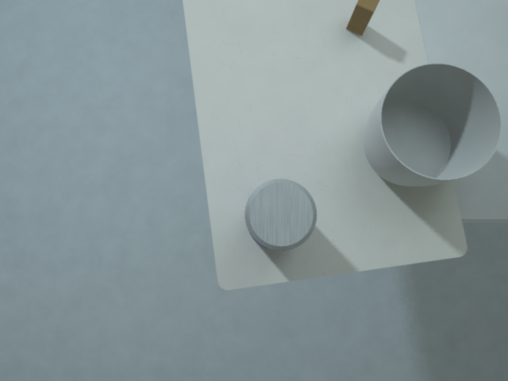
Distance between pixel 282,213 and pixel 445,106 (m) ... 0.267m
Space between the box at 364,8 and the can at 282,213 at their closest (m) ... 0.234m
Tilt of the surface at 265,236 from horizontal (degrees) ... 2°
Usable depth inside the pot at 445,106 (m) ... 0.088m
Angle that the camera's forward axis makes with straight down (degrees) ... 8°
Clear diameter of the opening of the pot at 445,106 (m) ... 0.122m
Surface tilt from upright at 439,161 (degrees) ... 90°
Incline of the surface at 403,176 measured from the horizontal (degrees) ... 88°
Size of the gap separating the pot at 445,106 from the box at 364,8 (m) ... 0.090m
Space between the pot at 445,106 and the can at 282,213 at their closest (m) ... 0.098m
